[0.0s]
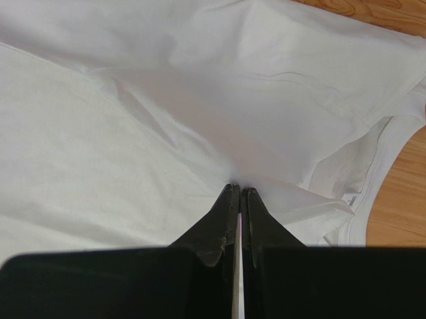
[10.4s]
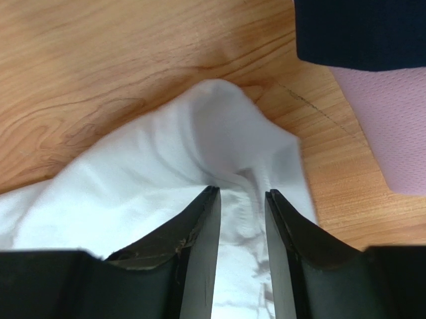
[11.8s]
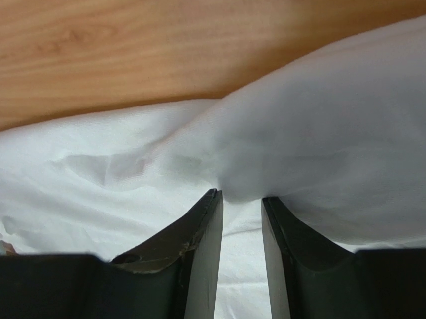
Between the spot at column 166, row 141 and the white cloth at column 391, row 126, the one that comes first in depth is the white cloth at column 391, row 126.
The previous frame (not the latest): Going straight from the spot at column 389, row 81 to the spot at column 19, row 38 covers 5.5 in.
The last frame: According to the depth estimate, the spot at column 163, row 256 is 2.9 in from the camera.
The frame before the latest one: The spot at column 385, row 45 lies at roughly 3.0 in from the camera.
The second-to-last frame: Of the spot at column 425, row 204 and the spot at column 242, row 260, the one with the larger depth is the spot at column 242, row 260.
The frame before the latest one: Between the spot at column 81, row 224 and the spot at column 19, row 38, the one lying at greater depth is the spot at column 81, row 224.
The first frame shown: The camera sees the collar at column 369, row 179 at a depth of 10.6 in.
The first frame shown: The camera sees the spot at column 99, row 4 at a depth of 9.1 in.
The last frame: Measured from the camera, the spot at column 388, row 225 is 4.5 in away.
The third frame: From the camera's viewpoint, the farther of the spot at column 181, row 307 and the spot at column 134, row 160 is the spot at column 134, row 160.
